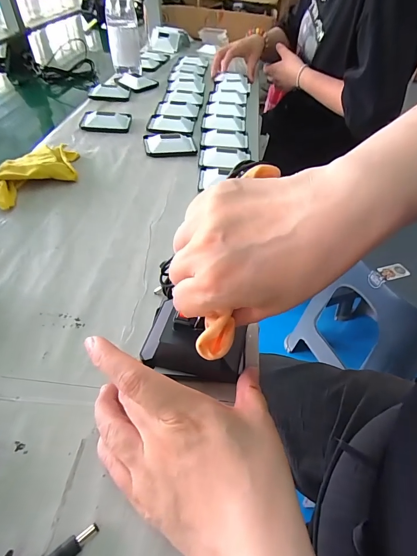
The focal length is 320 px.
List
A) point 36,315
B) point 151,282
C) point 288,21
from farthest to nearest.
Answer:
1. point 288,21
2. point 151,282
3. point 36,315

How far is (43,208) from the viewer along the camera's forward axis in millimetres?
397

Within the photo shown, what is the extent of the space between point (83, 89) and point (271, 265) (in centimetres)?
83.0

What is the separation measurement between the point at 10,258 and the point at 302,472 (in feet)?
1.39

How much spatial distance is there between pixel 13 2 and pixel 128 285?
1.26 meters

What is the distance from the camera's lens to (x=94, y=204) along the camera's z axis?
411 millimetres

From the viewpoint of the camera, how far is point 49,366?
0.25 metres

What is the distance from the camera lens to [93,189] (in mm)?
434

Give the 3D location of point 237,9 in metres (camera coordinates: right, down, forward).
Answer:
(0.095, -0.845, 1.080)

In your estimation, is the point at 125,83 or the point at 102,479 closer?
the point at 102,479

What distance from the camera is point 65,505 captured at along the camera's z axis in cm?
18.1

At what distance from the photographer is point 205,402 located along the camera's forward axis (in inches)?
6.97

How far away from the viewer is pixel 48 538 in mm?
168

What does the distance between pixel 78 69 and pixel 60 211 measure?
607 millimetres

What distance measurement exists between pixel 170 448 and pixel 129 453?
0.03 m

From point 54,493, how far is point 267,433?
13.4cm

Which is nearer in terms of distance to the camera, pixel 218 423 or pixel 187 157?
pixel 218 423

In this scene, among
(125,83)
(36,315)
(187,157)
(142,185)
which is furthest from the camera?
(125,83)

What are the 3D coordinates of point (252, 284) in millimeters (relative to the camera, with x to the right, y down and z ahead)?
(23, 4, 163)

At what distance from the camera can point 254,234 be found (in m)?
0.17

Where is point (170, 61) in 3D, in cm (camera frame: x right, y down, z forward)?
(-9.8, -57.2, 90.3)

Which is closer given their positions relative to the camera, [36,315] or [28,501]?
[28,501]

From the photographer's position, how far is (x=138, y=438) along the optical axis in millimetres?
179
